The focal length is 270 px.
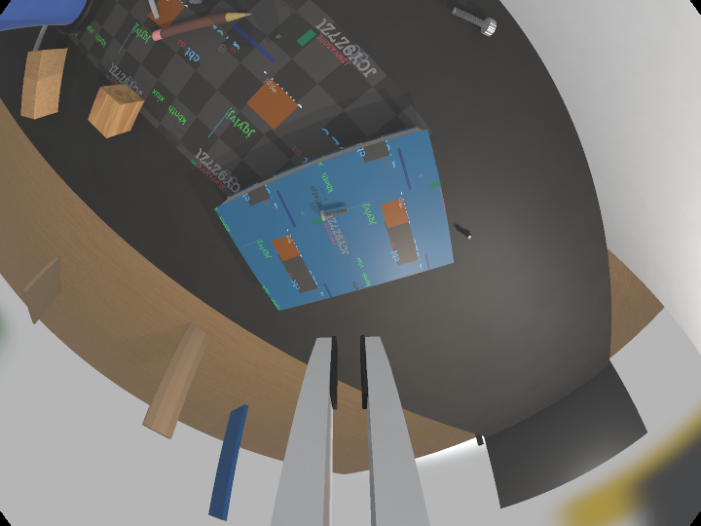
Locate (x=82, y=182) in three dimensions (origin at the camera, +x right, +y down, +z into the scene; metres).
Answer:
(-0.384, -0.115, 0.231)

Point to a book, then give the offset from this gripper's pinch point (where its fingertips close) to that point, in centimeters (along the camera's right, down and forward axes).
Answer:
[352,241], offset (0.3, -6.3, 12.9)

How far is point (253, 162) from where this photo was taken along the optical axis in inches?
9.54

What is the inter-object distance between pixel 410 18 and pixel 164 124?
0.266m

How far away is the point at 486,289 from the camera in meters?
0.340

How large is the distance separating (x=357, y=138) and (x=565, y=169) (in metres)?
0.254

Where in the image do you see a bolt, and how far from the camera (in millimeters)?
(331, 213), 235 millimeters

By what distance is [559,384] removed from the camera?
1.842ft

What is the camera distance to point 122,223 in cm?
27.3

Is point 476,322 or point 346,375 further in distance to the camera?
point 346,375

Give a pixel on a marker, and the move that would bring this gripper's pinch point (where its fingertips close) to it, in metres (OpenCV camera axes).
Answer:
(197, 24), offset (-0.141, -0.262, 0.018)

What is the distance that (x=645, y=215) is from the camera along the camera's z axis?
421 mm

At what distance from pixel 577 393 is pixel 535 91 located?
0.950 m

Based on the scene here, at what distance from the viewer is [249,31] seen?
0.167m

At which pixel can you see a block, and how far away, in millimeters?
(115, 109), 158 millimeters

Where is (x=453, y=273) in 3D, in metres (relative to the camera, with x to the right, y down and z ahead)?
(0.131, 0.013, 0.322)

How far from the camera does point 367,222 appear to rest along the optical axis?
24.7 cm

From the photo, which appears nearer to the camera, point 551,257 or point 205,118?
point 205,118

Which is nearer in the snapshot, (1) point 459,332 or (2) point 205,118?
(2) point 205,118

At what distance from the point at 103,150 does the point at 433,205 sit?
40.0cm

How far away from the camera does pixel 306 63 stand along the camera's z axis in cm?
19.0
